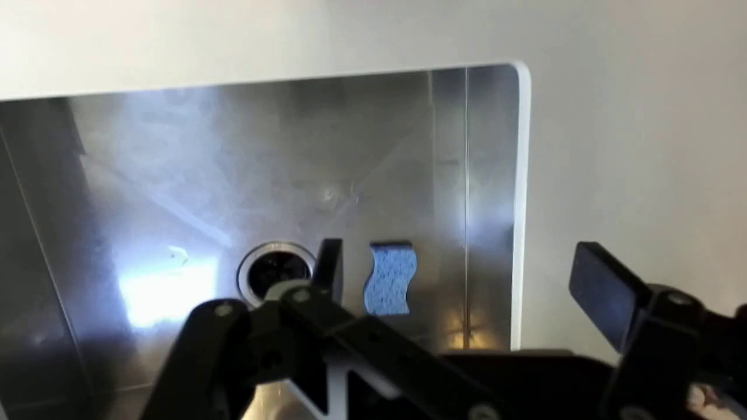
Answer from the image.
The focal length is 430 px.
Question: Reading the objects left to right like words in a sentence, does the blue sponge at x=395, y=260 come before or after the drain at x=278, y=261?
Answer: after

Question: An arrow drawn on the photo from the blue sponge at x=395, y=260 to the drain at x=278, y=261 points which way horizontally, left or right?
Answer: left

